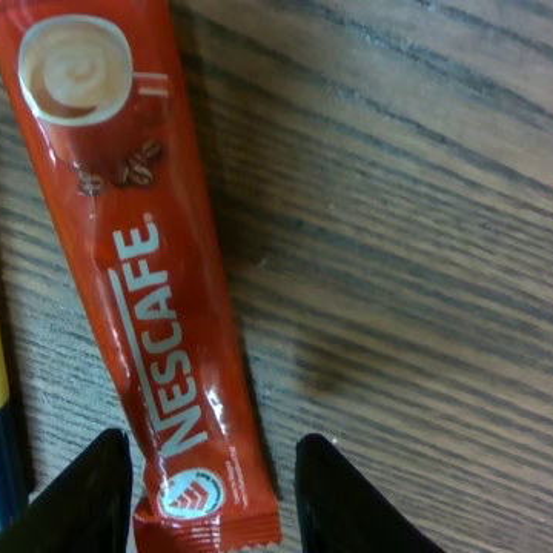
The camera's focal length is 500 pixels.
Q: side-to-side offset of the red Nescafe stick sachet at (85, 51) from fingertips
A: 2.0cm left.
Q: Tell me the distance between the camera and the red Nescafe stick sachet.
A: About 7.7cm.
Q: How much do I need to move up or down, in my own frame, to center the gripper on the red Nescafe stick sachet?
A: 7.1cm up.
